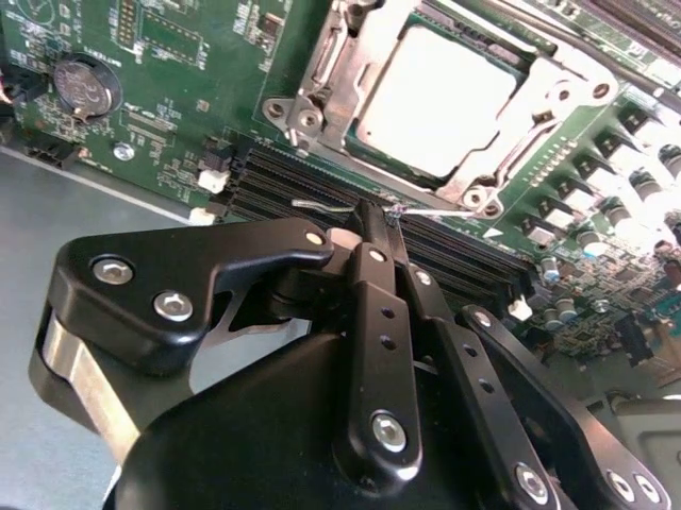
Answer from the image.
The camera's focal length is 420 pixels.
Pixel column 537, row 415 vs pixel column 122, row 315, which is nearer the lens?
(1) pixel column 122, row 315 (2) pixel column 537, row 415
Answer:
(1)
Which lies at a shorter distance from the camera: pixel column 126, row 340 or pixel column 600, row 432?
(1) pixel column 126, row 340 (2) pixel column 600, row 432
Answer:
(1)
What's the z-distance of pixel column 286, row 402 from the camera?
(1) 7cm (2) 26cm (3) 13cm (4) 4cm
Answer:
(1)
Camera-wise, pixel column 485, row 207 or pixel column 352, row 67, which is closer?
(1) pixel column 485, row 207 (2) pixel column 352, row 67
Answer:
(2)
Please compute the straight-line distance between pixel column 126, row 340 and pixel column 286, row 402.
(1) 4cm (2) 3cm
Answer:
(2)
